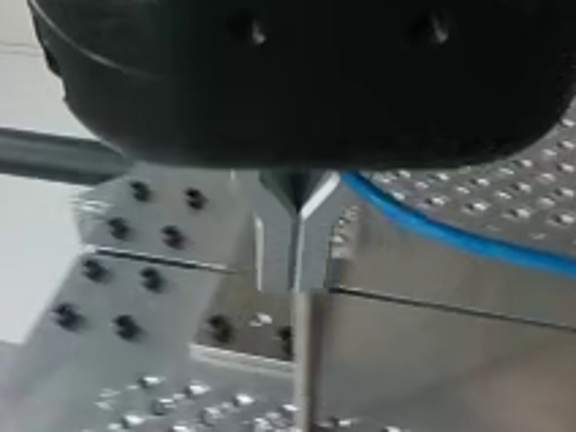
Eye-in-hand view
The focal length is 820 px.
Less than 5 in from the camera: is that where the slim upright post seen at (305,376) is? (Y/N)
N.
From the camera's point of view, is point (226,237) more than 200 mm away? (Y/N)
Y.
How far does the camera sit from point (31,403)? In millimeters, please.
Roughly 331 mm from the viewpoint.
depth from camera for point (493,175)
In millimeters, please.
Looks like 434 mm.
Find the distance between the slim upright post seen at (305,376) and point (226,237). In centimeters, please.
About 13.0 cm apart.
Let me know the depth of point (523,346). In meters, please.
I'd estimate 0.350 m.
